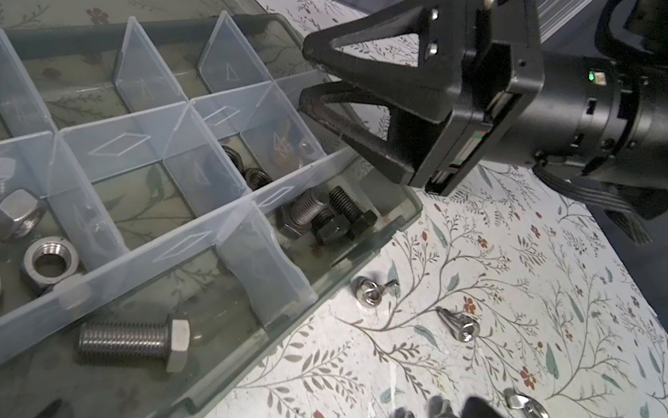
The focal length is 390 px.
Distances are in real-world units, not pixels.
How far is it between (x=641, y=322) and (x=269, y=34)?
1.916 feet

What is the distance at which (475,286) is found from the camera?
397mm

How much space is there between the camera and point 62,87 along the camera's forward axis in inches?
8.47

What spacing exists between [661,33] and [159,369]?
269 millimetres

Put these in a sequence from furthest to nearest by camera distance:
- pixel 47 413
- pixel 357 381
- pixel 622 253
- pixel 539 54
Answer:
1. pixel 622 253
2. pixel 357 381
3. pixel 539 54
4. pixel 47 413

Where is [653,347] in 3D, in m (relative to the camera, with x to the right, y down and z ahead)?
(0.390, 0.161, 0.570)

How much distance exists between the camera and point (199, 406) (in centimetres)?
14.7

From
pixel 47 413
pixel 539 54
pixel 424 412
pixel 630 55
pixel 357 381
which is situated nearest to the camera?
pixel 47 413

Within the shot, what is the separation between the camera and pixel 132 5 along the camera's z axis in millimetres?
288

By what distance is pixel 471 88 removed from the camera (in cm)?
19.0

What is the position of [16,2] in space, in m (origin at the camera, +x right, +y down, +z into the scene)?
(-0.215, -0.132, 0.224)

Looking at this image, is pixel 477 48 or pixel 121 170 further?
pixel 121 170

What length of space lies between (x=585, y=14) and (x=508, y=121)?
0.700 meters

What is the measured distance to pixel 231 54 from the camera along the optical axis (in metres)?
0.271

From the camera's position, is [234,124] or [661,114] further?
[234,124]

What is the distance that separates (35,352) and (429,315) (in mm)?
278

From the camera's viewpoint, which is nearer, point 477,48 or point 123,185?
point 477,48

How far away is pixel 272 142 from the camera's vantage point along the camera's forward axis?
277 millimetres

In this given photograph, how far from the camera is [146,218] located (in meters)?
0.217

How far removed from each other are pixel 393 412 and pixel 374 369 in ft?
0.087

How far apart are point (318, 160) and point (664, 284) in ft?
2.082

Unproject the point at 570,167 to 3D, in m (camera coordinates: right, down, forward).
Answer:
(0.115, -0.020, 0.218)

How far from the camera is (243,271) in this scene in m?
0.225
